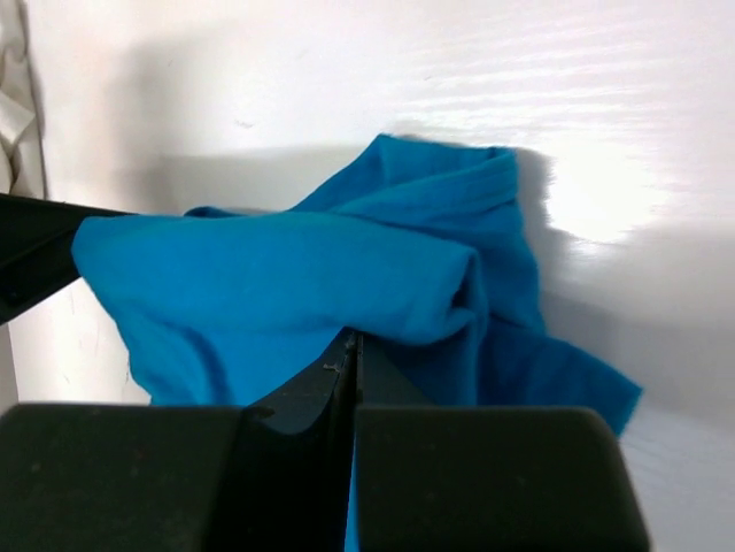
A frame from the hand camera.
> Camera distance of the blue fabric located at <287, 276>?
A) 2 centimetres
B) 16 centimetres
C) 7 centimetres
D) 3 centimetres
B
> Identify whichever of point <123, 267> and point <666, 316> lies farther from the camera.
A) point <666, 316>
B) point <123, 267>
B
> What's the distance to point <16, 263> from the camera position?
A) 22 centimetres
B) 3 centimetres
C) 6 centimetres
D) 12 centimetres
A
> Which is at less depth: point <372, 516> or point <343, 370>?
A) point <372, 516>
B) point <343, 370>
A
